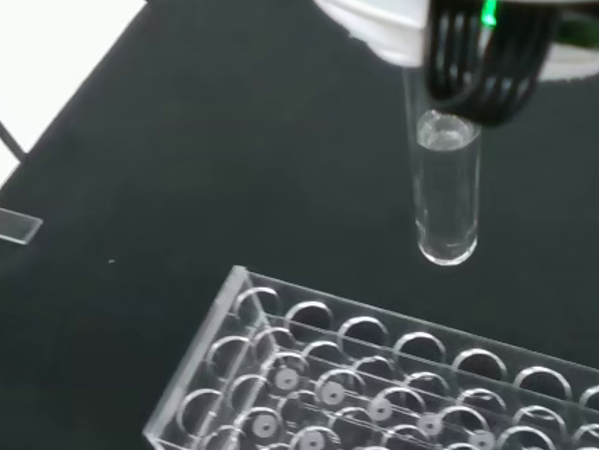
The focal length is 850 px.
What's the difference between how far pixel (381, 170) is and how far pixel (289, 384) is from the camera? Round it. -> 0.08 m
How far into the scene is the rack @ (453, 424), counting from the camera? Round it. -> 0.38 m
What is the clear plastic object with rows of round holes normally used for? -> It is normally used to hold test tubes upright.
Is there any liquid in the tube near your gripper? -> Yes, the tube has clear liquid in it.
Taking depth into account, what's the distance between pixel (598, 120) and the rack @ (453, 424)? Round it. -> 0.21 m
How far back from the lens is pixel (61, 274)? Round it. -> 0.48 m
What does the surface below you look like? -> A plain, dark tabletop.
